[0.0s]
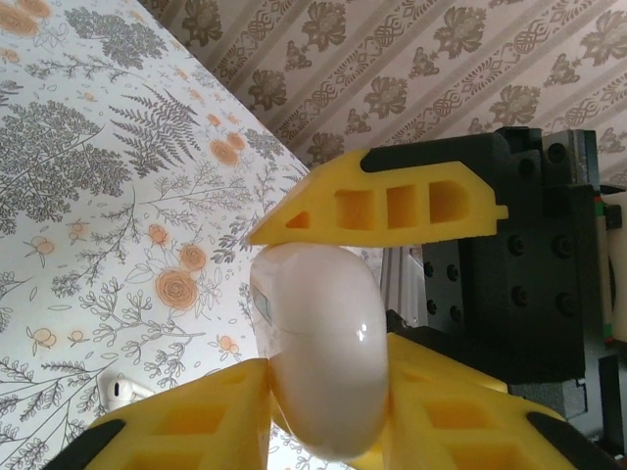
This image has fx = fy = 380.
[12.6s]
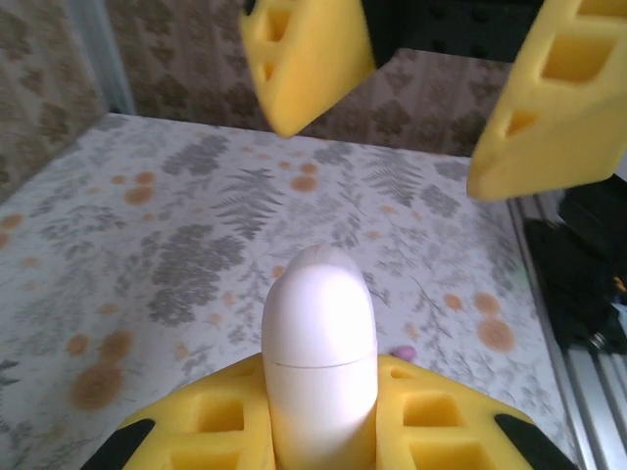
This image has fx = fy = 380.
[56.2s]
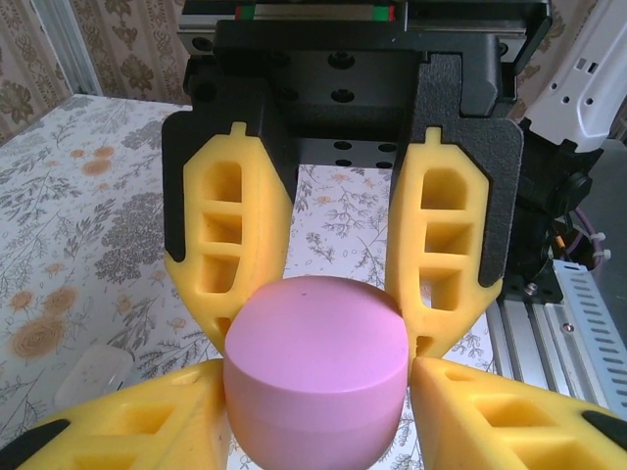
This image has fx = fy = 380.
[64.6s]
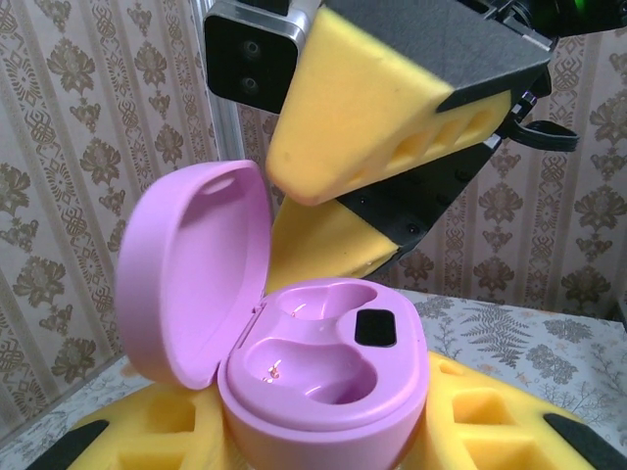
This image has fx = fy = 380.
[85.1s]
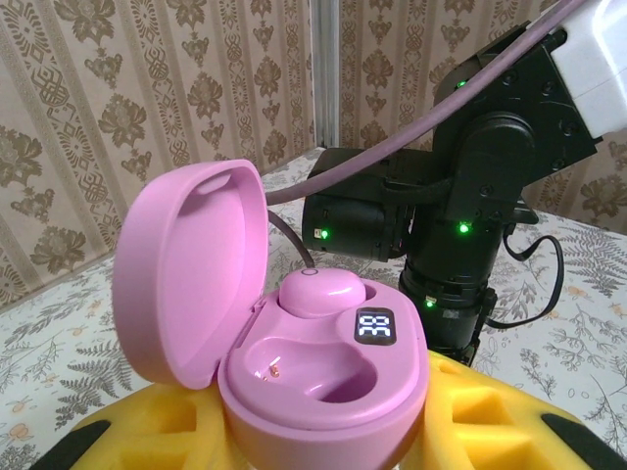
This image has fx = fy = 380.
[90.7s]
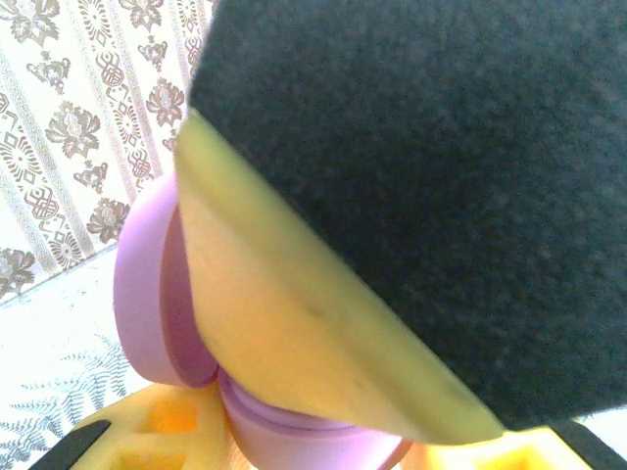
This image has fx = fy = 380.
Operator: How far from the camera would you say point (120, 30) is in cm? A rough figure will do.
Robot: 50 cm
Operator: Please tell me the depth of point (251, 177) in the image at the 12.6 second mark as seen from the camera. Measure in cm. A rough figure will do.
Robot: 59 cm
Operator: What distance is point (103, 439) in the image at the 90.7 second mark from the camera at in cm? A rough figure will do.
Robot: 6 cm
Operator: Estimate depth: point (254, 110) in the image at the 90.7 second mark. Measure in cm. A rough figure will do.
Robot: 3 cm
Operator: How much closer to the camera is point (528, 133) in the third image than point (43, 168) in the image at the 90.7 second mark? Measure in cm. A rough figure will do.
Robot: 10 cm
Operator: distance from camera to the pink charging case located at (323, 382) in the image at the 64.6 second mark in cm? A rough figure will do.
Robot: 8 cm
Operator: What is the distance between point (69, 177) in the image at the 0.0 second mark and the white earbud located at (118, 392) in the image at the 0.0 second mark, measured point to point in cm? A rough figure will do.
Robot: 18 cm
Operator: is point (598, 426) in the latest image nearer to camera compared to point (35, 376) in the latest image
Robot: yes
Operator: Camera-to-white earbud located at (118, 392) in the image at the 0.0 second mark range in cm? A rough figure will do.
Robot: 25 cm
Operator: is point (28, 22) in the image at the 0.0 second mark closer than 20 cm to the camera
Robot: no
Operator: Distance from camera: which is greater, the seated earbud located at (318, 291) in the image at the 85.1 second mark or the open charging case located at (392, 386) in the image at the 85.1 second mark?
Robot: the seated earbud
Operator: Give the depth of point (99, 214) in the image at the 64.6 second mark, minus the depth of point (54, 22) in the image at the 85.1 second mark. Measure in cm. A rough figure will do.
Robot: 16 cm
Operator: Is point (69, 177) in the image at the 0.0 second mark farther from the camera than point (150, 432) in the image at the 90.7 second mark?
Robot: yes
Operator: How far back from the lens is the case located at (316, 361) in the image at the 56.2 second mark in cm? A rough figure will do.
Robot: 7 cm
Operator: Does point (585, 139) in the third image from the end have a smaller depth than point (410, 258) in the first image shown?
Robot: yes
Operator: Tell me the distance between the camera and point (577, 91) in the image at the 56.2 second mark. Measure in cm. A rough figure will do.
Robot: 33 cm
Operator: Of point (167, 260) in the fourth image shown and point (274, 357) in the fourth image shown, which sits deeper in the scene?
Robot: point (274, 357) in the fourth image shown
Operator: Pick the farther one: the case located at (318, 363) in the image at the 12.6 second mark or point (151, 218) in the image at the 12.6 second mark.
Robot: point (151, 218) in the image at the 12.6 second mark
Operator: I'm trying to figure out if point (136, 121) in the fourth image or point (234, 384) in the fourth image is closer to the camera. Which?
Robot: point (234, 384) in the fourth image
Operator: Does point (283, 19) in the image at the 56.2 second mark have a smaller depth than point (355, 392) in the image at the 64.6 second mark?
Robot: no
